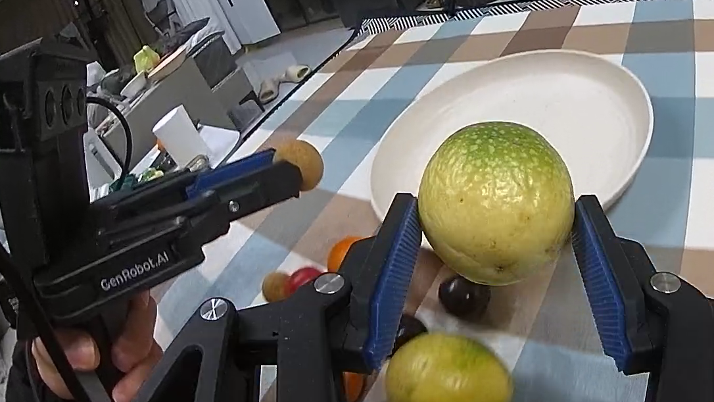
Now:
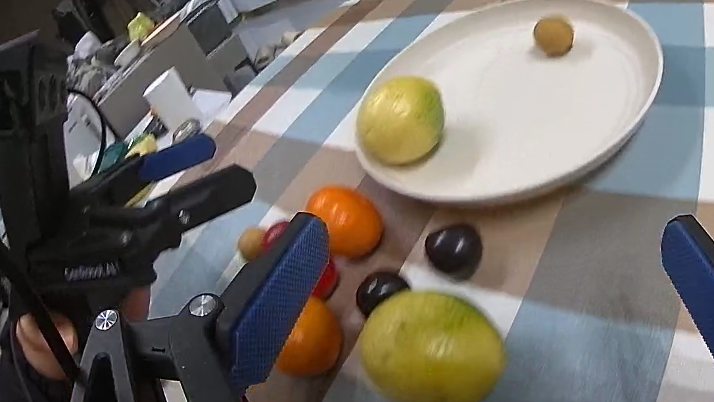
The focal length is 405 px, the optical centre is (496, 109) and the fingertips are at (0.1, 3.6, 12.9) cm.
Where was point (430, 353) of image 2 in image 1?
[448, 386]
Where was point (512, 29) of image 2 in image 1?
[514, 84]
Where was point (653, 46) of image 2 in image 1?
[644, 101]
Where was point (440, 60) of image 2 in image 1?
[447, 113]
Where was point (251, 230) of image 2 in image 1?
[273, 274]
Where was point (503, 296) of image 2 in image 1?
[509, 336]
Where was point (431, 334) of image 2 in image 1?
[449, 370]
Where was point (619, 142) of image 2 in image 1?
[614, 195]
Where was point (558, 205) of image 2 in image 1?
[558, 253]
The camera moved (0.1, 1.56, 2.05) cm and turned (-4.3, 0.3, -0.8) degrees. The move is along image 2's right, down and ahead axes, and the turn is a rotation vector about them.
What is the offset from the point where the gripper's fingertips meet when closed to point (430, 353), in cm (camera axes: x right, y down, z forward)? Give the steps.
Match in image 1: (448, 386)
Lens distortion: large, but it mostly cancels out here
Corrected for the turn = (448, 386) rotated by (4.3, -0.3, 0.8) degrees = (445, 343)
Parallax in x = 445 - 430 = 15 px
Pixels from centre = 445 - 496 = -51 px
Depth = (focal length · move right - pixels from centre · move ahead) / parallax = (405 · 0.1 - (-51) · 2.05) / 15 = (40.5 - (-104.55)) / 15 = 145.05 / 15 = 9.7 cm
Right of the camera ≈ -1.9 cm
Down from the camera ≈ 6.8 cm
From the fingertips = (right, down, depth) - fingertips = (-1.9, 6.8, 9.7) - (0.1, 3.6, 12.9) = (-2.0, 3.2, -3.2) cm
If I closed now, would that point be between the fingertips? no
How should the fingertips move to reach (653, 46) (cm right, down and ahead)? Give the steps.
Match in image 1: (644, 101)
Lens distortion: too large to triangulate
Depth ≈ 22.3 cm
Right of the camera ≈ 9.2 cm
Down from the camera ≈ -3.7 cm
From the fingertips = (right, down, depth) - fingertips = (9.2, -3.7, 22.3) - (0.1, 3.6, 12.9) = (9.1, -7.3, 9.4) cm
If I closed now, would that point be between the fingertips? no
